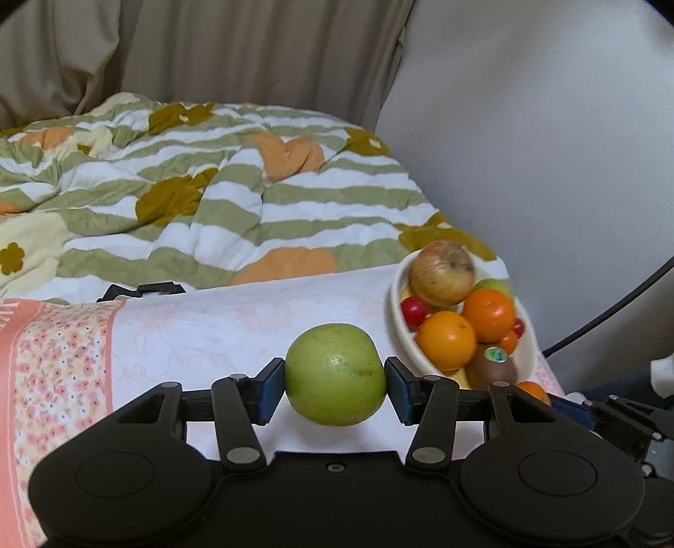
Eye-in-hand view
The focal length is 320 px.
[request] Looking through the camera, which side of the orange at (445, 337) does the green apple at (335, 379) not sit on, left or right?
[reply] right
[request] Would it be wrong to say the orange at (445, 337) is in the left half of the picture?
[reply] yes
